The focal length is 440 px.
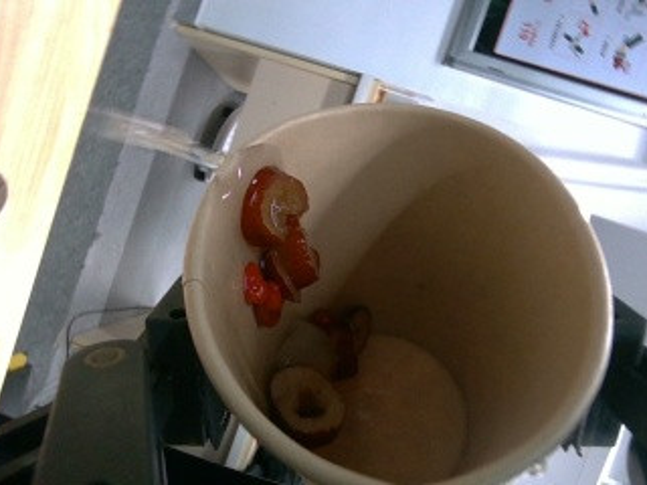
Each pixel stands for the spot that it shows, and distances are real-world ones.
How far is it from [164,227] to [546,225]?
1952mm

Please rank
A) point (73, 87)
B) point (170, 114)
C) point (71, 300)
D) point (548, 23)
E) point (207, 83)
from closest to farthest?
1. point (73, 87)
2. point (548, 23)
3. point (71, 300)
4. point (170, 114)
5. point (207, 83)

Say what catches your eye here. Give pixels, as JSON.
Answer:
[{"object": "cup", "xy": [476, 251]}]

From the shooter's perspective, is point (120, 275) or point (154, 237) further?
point (154, 237)

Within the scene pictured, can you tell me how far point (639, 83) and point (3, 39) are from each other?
1.636m

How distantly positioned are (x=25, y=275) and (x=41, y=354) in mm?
1207

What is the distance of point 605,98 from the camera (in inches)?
53.68

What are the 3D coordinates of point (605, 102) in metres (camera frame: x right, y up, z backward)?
(0.900, 0.448, -1.364)

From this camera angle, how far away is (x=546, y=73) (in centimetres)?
137.2

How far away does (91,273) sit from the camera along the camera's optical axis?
1528 mm

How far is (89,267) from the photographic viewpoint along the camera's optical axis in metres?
1.509

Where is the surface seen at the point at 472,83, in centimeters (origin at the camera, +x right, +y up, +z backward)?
(48.2, 51.4, -140.3)

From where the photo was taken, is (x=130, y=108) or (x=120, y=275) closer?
(x=130, y=108)

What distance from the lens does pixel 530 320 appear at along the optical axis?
88 mm

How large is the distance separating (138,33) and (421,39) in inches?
34.65

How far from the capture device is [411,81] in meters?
1.425

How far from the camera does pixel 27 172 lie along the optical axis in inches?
15.63

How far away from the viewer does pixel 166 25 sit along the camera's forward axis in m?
1.455
